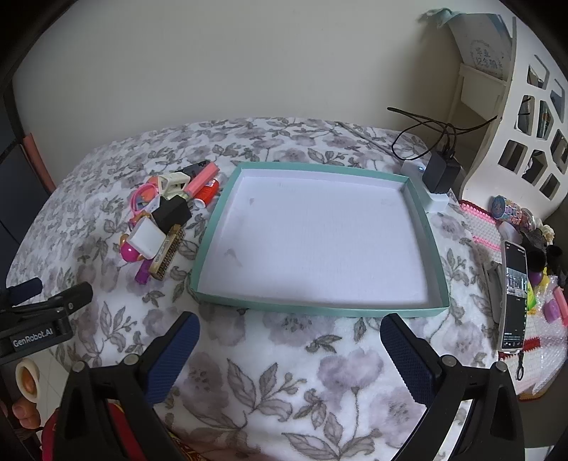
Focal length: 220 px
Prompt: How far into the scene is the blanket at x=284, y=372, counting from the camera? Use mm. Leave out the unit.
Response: 193

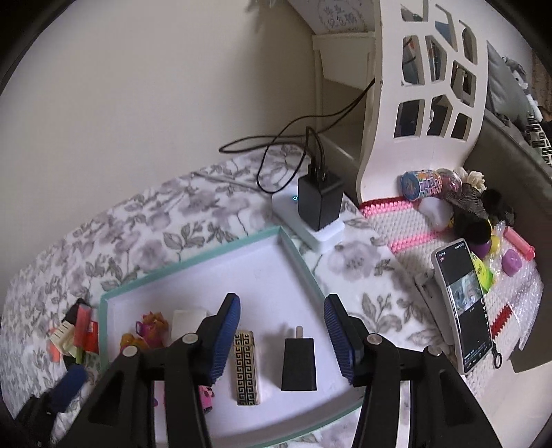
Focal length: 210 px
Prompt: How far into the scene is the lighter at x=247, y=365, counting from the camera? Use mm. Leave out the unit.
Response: 184

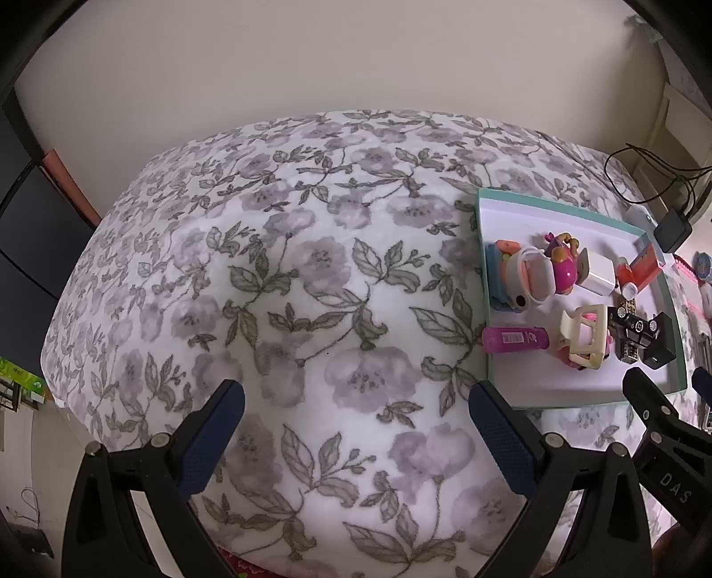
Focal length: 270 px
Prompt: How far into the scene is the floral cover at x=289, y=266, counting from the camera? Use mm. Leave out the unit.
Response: 287

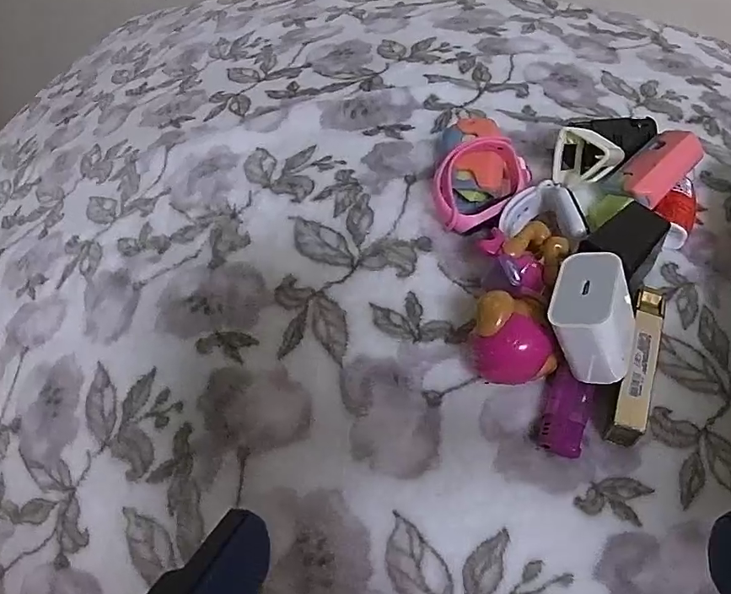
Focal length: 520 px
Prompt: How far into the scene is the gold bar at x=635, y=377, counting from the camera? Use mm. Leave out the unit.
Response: 206

